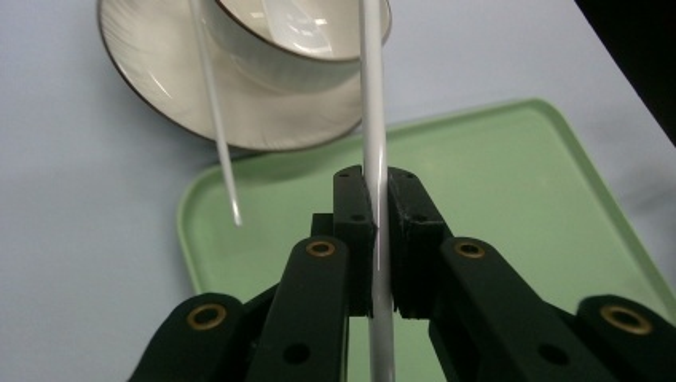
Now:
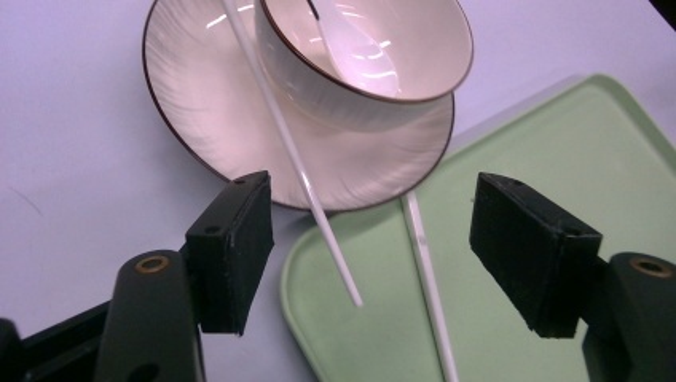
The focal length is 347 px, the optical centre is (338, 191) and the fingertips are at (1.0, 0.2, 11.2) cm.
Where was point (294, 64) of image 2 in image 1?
[227, 23]
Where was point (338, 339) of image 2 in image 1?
[227, 266]
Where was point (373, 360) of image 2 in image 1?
[256, 291]
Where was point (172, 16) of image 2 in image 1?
out of view
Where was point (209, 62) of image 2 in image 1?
[164, 16]
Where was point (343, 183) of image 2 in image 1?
[262, 134]
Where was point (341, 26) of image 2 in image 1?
[282, 2]
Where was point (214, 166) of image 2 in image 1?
[146, 96]
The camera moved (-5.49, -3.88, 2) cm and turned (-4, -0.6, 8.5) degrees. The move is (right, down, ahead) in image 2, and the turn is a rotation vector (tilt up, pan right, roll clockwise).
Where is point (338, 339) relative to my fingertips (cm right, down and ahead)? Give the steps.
Match in image 1: (227, 266)
Lens distortion: small
Corrected for the turn = (227, 266) rotated by (4, 0.6, -8.5) degrees = (243, 256)
Disparity in x = 243 - 338 = -95 px
Pixels from centre = 243 - 338 = -95 px
Depth = (focal length * move right - pixels from centre * move ahead) / disparity = (347 * (-5.49) - (-95) * 2) / (-95) = (-1905.03 - (-190)) / (-95) = -1715.03 / (-95) = 18.1 cm
Right of the camera = (x - centre x) * depth / focal length = (338 - 338) * 18.1 / 347 = 0.0 cm
Down from the camera = (y - centre y) * depth / focal length = (339 - 191) * 18.1 / 347 = 7.7 cm
From the fingertips = (right, down, depth) - fingertips = (0.0, 7.7, 18.1) - (1.0, 0.2, 11.2) = (-1.0, 7.5, 6.9) cm
Between the fingers? no
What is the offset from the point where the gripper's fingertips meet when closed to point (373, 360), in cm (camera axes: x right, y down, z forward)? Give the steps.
Match in image 1: (256, 291)
Lens distortion: small
Corrected for the turn = (256, 291) rotated by (4, 0.6, -8.5) degrees = (275, 276)
Disparity in x = 275 - 373 = -98 px
Pixels from centre = 275 - 338 = -63 px
Depth = (focal length * move right - pixels from centre * move ahead) / disparity = (347 * (-5.49) - (-63) * 2) / (-98) = (-1905.03 - (-126)) / (-98) = -1779.03 / (-98) = 18.2 cm
Right of the camera = (x - centre x) * depth / focal length = (373 - 338) * 18.2 / 347 = 1.8 cm
Down from the camera = (y - centre y) * depth / focal length = (360 - 191) * 18.2 / 347 = 8.9 cm
From the fingertips = (right, down, depth) - fingertips = (1.8, 8.9, 18.2) - (1.0, 0.2, 11.2) = (0.8, 8.7, 7.0) cm
Between the fingers? no
